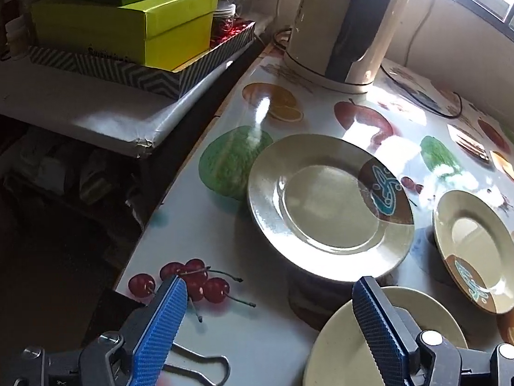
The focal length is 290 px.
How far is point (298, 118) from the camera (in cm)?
30.9
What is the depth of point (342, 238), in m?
0.221
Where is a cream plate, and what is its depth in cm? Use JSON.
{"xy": [327, 205], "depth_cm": 23.8}
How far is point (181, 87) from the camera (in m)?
0.289
